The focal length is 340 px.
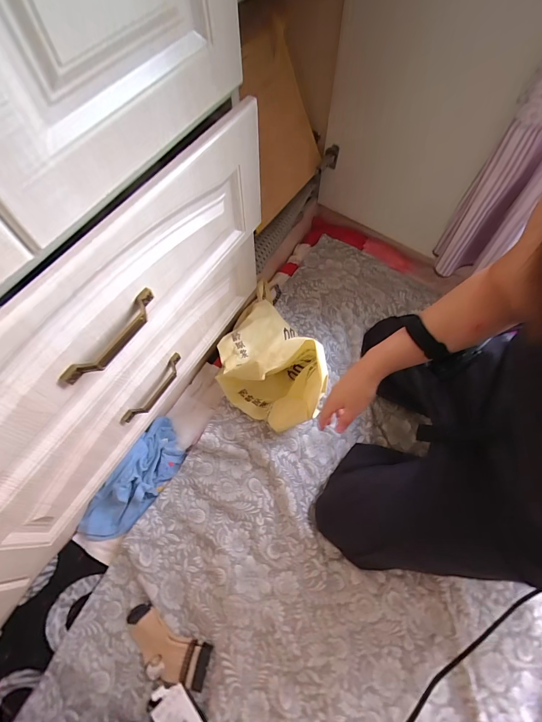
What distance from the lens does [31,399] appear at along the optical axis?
381 mm

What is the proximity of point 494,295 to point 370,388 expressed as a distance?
20.0cm

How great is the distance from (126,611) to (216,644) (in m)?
0.179

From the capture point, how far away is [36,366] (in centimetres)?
36.7

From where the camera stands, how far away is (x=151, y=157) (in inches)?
15.52

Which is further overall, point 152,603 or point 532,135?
point 152,603

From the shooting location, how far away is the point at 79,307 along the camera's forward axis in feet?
1.262

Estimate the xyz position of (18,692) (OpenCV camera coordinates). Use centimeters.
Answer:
(-44.4, 58.3, 59.1)

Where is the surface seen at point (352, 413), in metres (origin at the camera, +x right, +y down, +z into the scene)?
(0.129, 0.083, 0.532)

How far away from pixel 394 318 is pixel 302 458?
1.418 ft

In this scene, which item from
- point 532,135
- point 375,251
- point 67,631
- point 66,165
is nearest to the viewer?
point 66,165

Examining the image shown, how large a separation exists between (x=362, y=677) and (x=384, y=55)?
40.86 inches

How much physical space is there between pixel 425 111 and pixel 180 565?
43.40 inches

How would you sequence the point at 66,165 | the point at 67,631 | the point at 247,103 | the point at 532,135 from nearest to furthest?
the point at 66,165 → the point at 247,103 → the point at 532,135 → the point at 67,631

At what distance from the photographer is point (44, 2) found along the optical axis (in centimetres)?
35.4

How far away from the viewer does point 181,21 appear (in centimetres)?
36.2

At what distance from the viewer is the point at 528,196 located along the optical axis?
60.8 centimetres

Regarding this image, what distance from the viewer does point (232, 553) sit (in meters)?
0.659

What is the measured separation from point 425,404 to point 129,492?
668 millimetres

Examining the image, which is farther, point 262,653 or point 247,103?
point 262,653

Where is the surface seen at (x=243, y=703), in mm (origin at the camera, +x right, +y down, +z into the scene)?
(-48, 589, 578)

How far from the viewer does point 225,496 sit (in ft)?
2.322
